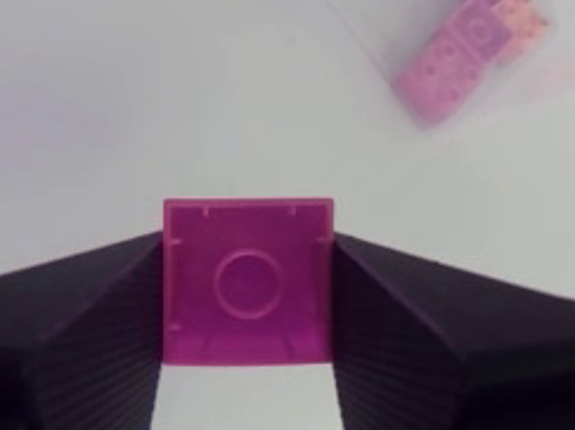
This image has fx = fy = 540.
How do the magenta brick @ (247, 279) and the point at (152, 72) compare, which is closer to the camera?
The magenta brick @ (247, 279).
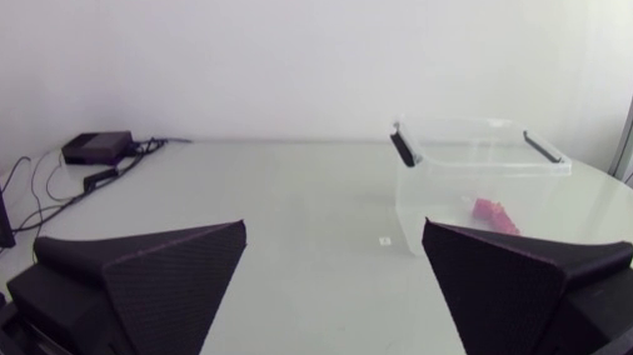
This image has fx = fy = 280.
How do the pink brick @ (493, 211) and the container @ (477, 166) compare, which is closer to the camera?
The container.
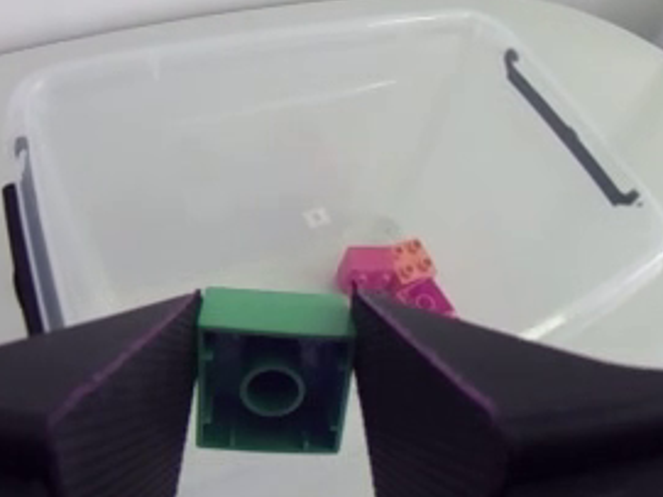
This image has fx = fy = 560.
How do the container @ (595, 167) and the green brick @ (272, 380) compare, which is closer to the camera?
The green brick.
